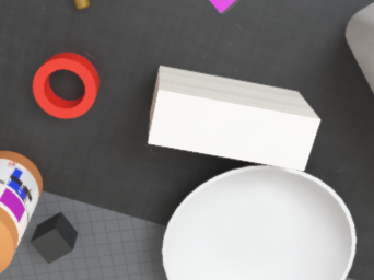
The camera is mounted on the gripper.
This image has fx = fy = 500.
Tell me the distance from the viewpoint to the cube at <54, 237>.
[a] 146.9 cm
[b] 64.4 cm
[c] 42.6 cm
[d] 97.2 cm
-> [c]
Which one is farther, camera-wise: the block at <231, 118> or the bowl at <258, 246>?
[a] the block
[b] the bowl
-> [b]
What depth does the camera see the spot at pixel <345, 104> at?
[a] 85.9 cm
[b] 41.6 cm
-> [b]
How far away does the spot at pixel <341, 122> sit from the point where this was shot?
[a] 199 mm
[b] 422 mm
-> [b]
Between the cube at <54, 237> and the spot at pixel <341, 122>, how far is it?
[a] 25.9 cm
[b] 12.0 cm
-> [a]
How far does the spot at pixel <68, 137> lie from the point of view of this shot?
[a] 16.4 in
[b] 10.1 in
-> [a]
